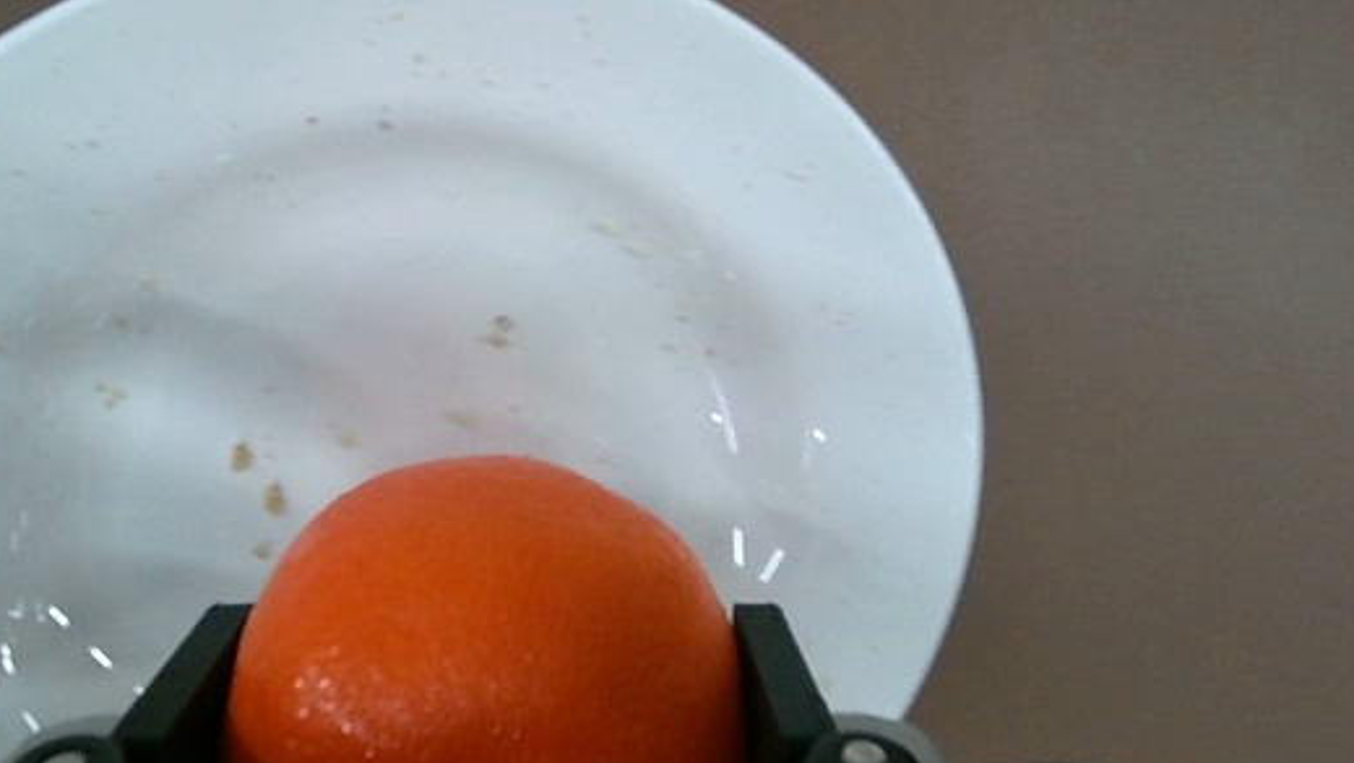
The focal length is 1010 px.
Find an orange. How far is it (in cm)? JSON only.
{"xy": [488, 673], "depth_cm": 11.8}
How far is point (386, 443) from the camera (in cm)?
20.1
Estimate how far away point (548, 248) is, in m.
0.197
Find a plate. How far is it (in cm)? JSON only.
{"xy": [316, 209], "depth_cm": 18.5}
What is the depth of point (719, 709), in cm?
13.1
